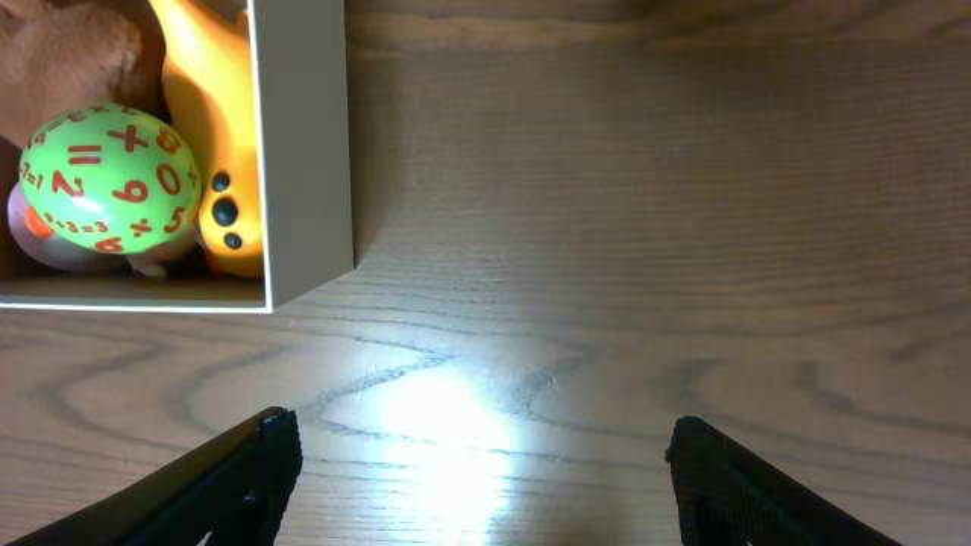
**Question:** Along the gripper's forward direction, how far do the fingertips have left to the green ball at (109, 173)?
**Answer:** 12.2 cm

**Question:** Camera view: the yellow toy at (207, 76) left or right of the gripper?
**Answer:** Left

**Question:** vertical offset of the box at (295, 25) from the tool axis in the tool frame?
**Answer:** 8.1 cm up

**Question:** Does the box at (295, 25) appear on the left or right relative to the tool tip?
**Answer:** Left

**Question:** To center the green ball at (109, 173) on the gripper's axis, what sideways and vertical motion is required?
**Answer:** 15.0 cm left; 2.5 cm up

